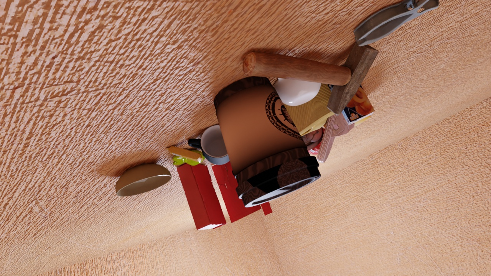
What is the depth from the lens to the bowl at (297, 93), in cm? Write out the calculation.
Edge pixels: (273, 85), (319, 91)
Actual size parallel to the image plane ≈ 10.3 cm
Apparent size = √((319 - 273)² + (91 - 85)²) = 46 px
Focal length ≈ 350 px
Distance = focal length × actual size / apparent size = 350 × 10.3 / 46 = 78.4 cm
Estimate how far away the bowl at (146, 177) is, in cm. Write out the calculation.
Edge pixels: (115, 187), (169, 171)
Actual size parallel to the image plane ≈ 15.5 cm
Apparent size = √((169 - 115)² + (187 - 171)²) = 56 px
Distance = focal length × actual size / apparent size = 350 × 15.5 / 56 = 96.9 cm
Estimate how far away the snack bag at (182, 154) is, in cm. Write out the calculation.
Edge pixels: (166, 148), (202, 159)
Actual size parallel to the image plane ≈ 9.6 cm
Apparent size = √((202 - 166)² + (159 - 148)²) = 38 px
Distance = focal length × actual size / apparent size = 350 × 9.6 / 38 = 88.4 cm
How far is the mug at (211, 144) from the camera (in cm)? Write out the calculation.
Edge pixels: (211, 126), (222, 164)
Actual size parallel to the image plane ≈ 10.3 cm
Apparent size = √((222 - 211)² + (164 - 126)²) = 40 px
Distance = focal length × actual size / apparent size = 350 × 10.3 / 40 = 90.1 cm
